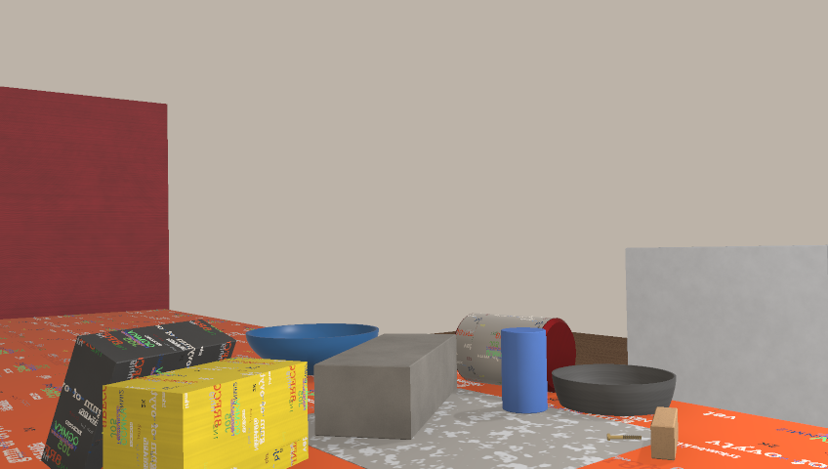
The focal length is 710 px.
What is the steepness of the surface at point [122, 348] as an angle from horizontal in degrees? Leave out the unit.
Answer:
24
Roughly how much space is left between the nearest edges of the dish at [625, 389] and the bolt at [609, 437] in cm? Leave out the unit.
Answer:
7.2
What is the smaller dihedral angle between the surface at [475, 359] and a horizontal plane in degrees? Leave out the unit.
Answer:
80
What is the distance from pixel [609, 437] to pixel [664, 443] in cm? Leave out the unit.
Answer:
5.5
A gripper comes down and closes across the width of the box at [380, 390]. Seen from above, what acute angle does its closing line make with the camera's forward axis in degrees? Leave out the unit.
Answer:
77
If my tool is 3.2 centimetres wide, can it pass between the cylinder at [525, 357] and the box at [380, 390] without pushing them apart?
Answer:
Yes.
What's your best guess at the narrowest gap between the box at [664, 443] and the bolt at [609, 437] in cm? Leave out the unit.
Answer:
1.0
